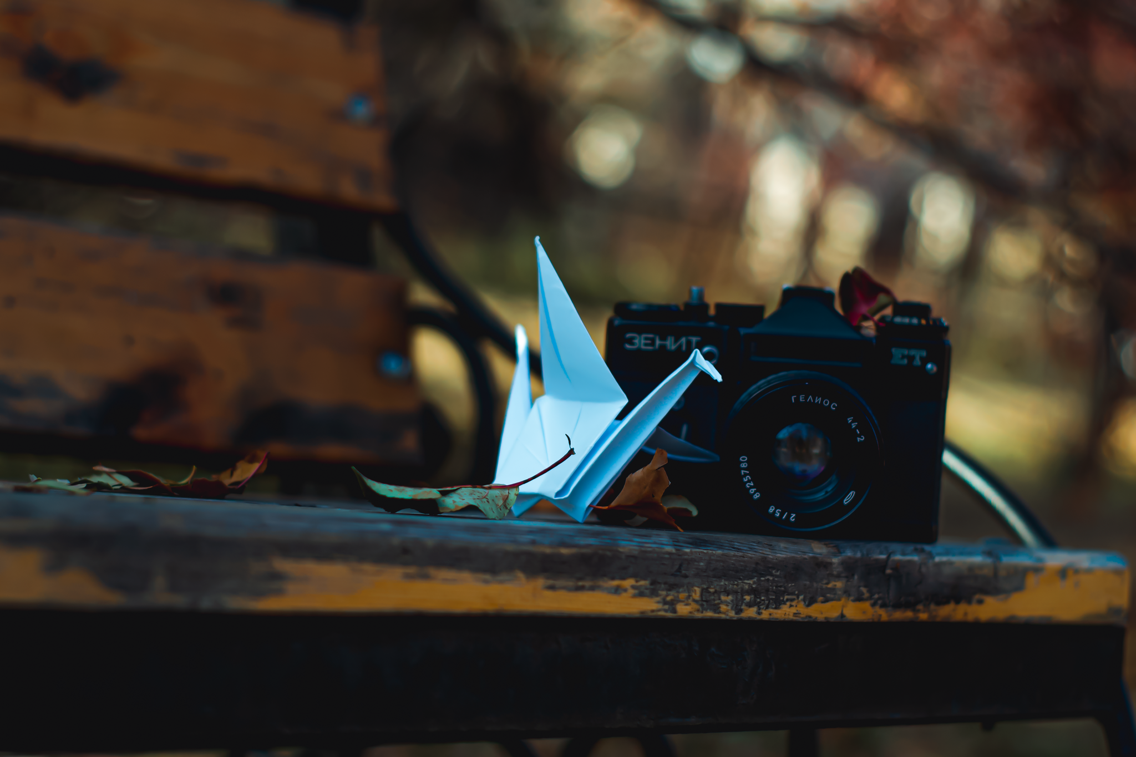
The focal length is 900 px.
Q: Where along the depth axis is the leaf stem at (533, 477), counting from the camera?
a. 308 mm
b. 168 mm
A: a. 308 mm
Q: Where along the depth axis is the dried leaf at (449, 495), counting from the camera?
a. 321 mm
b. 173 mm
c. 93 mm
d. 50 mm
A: a. 321 mm
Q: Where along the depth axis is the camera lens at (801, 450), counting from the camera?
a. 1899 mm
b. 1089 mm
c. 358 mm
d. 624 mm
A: c. 358 mm
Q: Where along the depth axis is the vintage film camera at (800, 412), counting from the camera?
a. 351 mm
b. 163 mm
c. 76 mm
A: a. 351 mm
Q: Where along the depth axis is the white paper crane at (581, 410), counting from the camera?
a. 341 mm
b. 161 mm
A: a. 341 mm
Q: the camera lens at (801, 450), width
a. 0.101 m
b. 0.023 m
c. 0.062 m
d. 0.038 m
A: c. 0.062 m
